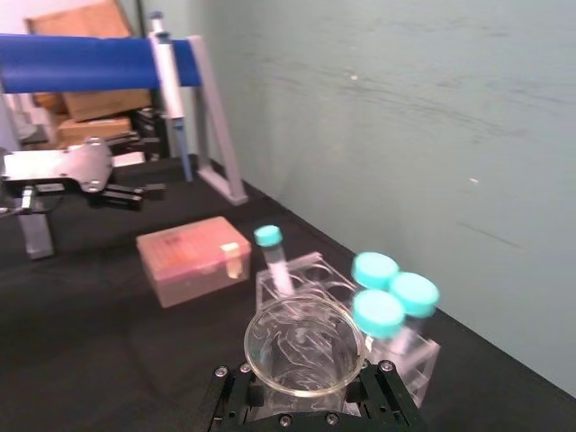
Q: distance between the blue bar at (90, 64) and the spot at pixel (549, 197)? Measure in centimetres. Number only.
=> 67.2
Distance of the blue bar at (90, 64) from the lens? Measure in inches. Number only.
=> 18.2
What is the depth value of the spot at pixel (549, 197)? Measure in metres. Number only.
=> 0.518
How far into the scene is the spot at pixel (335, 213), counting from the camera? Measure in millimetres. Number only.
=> 932
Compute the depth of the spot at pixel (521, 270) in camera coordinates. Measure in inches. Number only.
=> 22.9
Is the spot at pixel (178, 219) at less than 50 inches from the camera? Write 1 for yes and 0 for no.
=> 1
